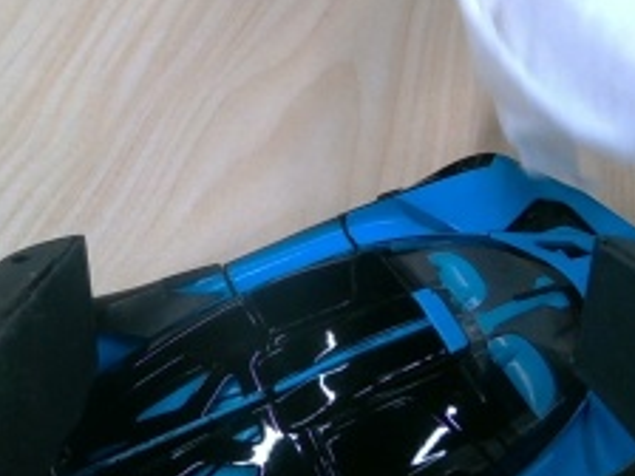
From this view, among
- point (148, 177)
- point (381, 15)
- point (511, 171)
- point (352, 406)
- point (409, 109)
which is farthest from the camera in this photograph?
point (381, 15)

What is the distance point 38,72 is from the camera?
0.170 meters

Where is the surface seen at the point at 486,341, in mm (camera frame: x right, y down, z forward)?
(28, 17, 104)

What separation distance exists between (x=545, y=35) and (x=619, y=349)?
5.7 cm

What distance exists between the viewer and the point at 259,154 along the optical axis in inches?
6.27

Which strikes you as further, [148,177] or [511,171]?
[148,177]

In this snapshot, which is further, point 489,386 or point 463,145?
point 463,145

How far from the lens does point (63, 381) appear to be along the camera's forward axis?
3.05 inches

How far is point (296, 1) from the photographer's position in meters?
0.197

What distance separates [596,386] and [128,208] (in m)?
0.106

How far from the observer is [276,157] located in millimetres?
159

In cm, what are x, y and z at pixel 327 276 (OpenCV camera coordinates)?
(0.1, 0.6, 10.3)

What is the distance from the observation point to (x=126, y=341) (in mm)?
97

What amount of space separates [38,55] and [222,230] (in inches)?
3.31

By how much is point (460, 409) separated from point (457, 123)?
0.098 meters

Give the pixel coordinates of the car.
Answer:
[344, 389]

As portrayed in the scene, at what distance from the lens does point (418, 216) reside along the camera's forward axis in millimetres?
121

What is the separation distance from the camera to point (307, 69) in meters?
0.179
